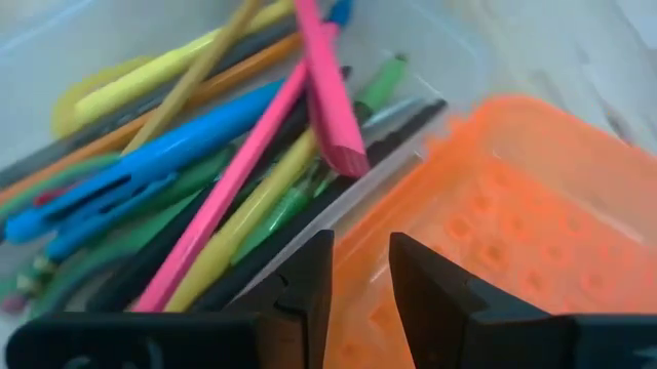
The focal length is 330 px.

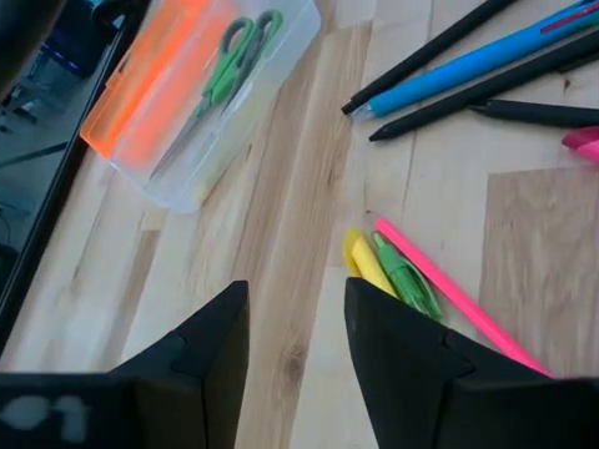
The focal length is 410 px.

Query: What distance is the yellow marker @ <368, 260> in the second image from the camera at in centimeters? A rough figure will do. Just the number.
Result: 23
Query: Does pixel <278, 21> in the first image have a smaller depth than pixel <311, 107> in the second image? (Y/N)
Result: Y.
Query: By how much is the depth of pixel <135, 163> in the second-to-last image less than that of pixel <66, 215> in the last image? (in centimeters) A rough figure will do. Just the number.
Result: 35
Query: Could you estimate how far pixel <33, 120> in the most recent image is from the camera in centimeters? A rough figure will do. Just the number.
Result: 341
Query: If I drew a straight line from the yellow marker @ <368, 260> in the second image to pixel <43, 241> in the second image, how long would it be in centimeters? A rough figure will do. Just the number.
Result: 44
